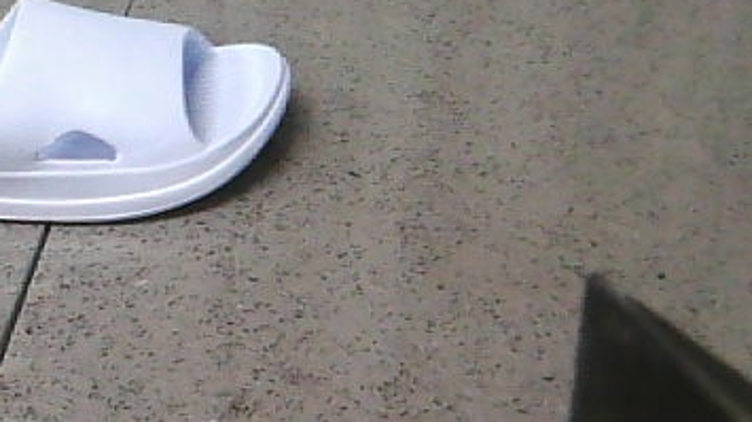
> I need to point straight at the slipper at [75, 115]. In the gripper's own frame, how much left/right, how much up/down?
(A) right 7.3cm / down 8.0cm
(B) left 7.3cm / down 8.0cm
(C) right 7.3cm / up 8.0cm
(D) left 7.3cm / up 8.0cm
B
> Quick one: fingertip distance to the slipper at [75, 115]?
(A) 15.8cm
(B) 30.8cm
B
